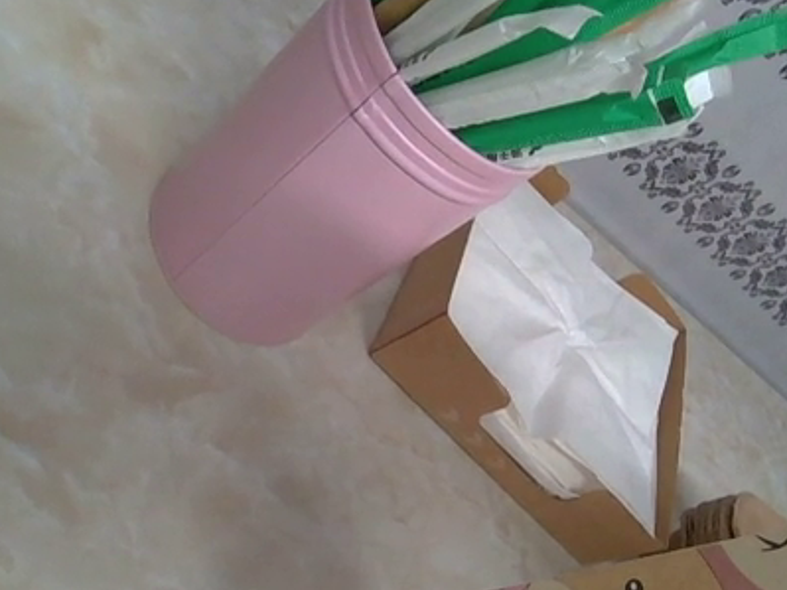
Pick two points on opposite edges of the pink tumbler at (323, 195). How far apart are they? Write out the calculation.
Actual size ≈ 9.4 cm
Edge pixels: (245, 96), (385, 274)
Size in pixels = sqrt((385 - 245)^2 + (274 - 96)^2) = 226 px
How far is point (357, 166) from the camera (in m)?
0.282
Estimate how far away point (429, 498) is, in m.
0.429
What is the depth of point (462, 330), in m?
0.424
